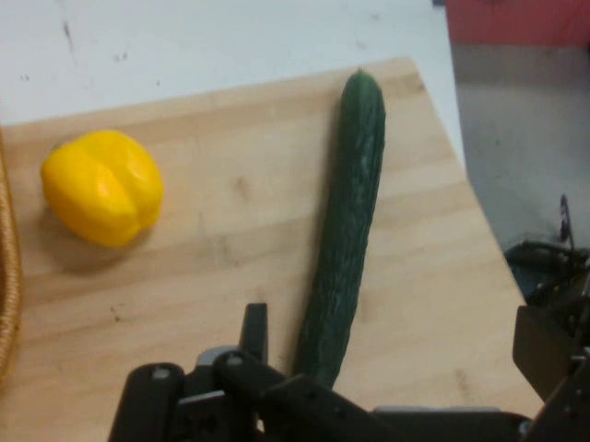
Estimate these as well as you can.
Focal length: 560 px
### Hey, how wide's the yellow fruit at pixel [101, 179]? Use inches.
3.0 inches

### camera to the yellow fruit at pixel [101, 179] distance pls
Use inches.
15.1 inches

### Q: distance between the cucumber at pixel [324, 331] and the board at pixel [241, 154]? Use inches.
6.8 inches

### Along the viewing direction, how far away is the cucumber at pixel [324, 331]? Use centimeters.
37.6 centimeters

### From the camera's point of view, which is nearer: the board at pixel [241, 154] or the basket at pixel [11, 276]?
the basket

